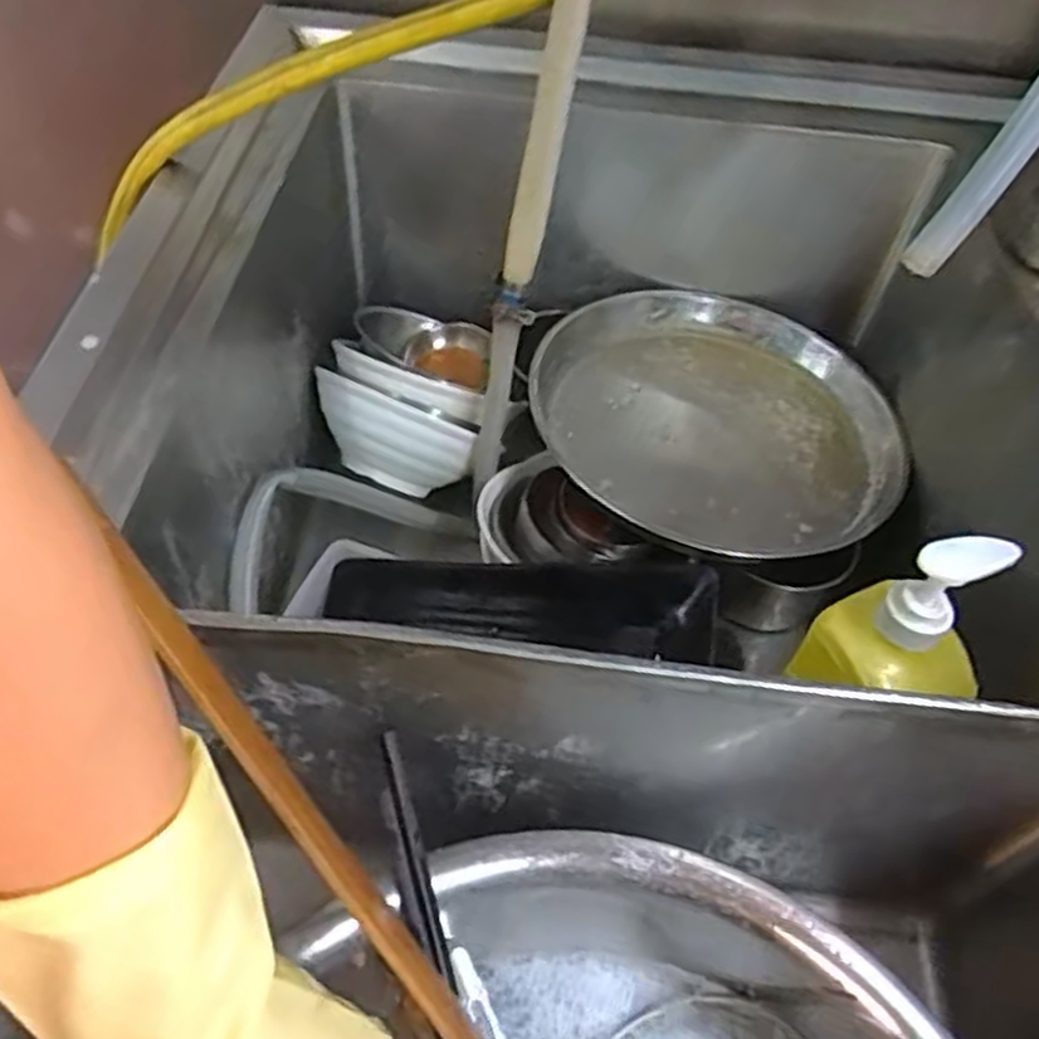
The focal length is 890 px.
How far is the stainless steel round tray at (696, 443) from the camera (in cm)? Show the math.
Endpoints: (531, 360), (907, 487)
Real size ≈ 34.0 cm
Size in pixels = sqrt((907 - 531)^2 + (487 - 360)^2) = 397 px
Distance from the camera = focal length * real size / size in pixels = 890 * 34.0 / 397 = 76.2 cm
